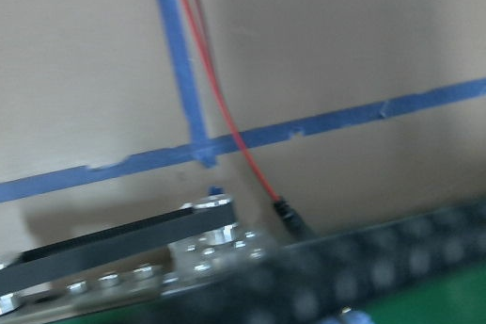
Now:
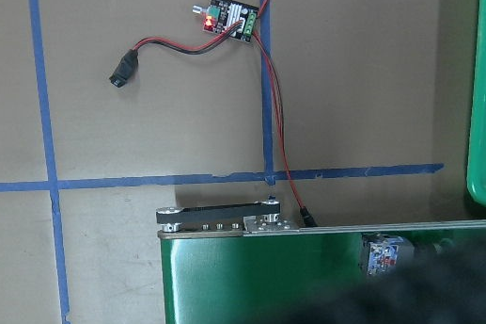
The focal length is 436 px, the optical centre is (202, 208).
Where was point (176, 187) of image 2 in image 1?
[22, 205]
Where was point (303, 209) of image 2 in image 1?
[279, 203]
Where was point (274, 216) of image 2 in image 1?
[225, 231]
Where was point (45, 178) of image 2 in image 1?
out of view
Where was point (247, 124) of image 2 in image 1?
[139, 52]
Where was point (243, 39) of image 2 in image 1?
out of view
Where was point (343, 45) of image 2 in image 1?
out of view
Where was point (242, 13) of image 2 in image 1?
out of view
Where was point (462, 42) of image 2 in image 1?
out of view
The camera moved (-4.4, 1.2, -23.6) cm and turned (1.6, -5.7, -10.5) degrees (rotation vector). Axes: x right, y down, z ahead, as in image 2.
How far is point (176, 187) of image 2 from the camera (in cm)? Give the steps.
Same point in image 1: (22, 205)
Lens distortion: small
Corrected for the turn = (22, 205) rotated by (-1.6, 5.7, 10.5) degrees = (73, 189)
Disparity in x = 73 - 176 = -103 px
Pixels from centre = 73 - 202 = -129 px
Depth = (focal length * move right - pixels from centre * move ahead) / disparity = (436 * (-4.4) - (-129) * (-23.6)) / (-103) = (-1918.4 - 3044.4) / (-103) = -4962.8 / (-103) = 48.2 cm
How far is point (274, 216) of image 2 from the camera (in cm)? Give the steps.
Same point in image 1: (225, 231)
Lens distortion: small
Corrected for the turn = (225, 231) rotated by (-1.6, 5.7, 10.5) degrees = (263, 251)
Disparity in y = 251 - 216 = 35 px
Pixels from centre = 251 - 208 = 43 px
Depth = (focal length * move down - pixels from centre * move ahead) / disparity = (436 * 1.2 - 43 * (-23.6)) / 35 = (523.2 - (-1014.8)) / 35 = 1538 / 35 = 43.9 cm
